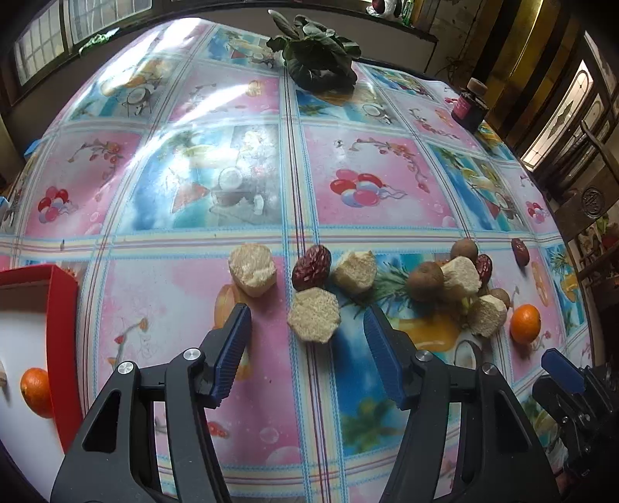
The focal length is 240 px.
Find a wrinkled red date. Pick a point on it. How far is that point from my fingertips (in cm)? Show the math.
Where the fingertips would meet: pixel (306, 314), depth ≈ 13.1 cm
Wrinkled red date: pixel (312, 267), depth ≈ 12.9 cm
Ahead = object depth − fingertip depth = 12.9 − 13.1 = -0.2 cm
Right of the fingertips ≈ 0.3 cm
Down from the fingertips ≈ -2.7 cm
Straight-line distance = √(ahead² + right² + down²) = √((-0.2)² + 0.3² + (-2.7)²) = 2.7 cm
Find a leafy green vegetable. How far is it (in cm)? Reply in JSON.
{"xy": [317, 62], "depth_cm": 24.8}
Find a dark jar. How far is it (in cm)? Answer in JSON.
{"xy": [470, 105], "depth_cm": 27.0}
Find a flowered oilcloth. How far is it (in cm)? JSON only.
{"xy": [368, 155], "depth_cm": 20.8}
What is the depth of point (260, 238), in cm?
15.1
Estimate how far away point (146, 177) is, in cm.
16.6
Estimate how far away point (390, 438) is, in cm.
10.1
